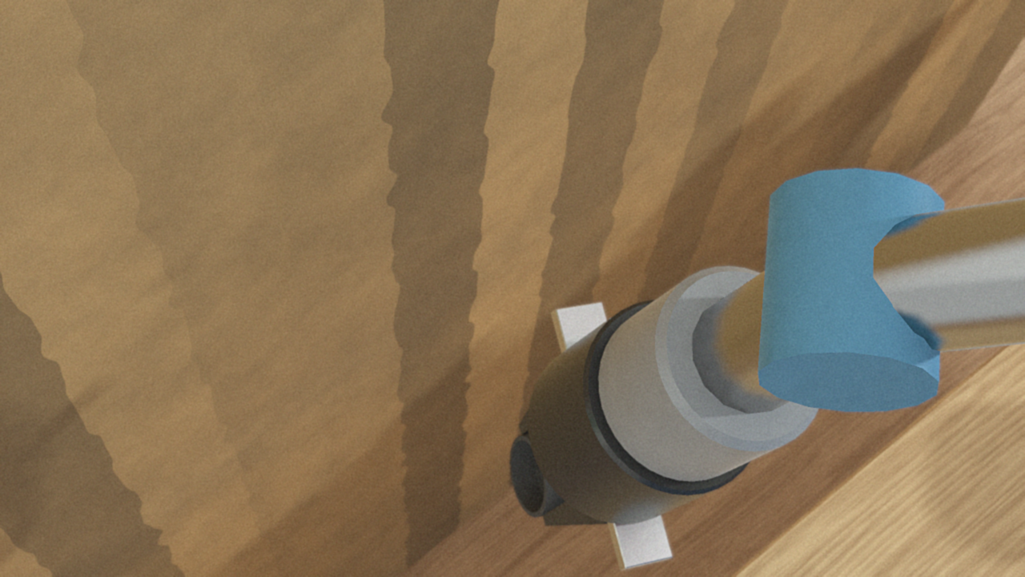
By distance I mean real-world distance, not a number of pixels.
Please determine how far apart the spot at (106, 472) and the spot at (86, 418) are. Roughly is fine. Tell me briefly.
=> Around 8 cm, point to point.
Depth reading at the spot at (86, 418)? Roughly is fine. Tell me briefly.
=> It's 78 cm away.
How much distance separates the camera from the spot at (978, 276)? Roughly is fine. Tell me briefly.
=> I'd estimate 51 cm.
